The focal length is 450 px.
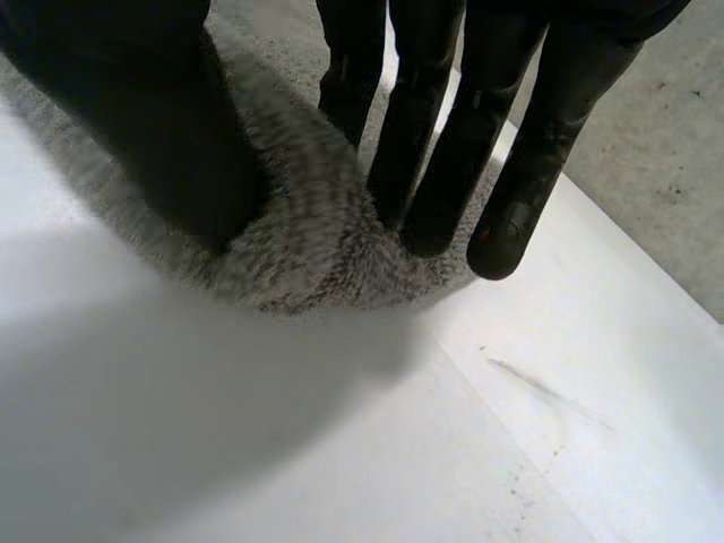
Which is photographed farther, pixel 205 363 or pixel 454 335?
pixel 454 335

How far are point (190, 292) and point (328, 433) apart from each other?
0.188 feet

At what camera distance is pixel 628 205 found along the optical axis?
0.600 m

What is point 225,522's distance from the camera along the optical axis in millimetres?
97

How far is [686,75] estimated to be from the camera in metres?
0.540

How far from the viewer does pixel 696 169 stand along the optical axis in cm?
54.9

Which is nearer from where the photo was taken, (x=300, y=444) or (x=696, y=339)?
(x=300, y=444)

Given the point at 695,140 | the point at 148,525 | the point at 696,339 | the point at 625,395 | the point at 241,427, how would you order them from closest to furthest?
the point at 148,525 < the point at 241,427 < the point at 625,395 < the point at 696,339 < the point at 695,140

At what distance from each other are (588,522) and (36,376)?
181 mm

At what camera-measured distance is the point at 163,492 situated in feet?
0.320

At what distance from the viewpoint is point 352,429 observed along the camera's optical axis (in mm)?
131

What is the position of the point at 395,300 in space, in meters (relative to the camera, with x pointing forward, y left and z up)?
(0.181, -0.015, -0.013)

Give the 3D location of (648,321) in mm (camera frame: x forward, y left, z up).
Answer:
(366, -241, -45)

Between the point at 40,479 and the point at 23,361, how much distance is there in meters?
0.026

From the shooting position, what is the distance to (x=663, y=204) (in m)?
0.576

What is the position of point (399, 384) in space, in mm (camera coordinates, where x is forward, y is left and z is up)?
(154, -14, -40)

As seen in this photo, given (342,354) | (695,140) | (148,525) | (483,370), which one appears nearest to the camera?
(148,525)

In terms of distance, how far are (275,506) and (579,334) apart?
224 millimetres

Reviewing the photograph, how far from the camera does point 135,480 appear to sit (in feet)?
0.317

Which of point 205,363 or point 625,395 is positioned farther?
point 625,395

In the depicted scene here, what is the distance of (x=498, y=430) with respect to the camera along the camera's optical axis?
0.167 m

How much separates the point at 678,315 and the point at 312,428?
46.8cm

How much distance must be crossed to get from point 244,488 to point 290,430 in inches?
0.78
